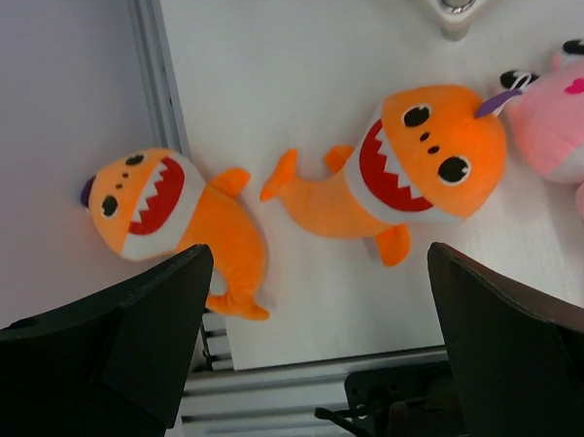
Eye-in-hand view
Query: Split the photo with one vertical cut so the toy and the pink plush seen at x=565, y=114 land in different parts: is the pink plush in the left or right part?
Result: right
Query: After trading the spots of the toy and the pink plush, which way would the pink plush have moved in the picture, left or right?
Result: left
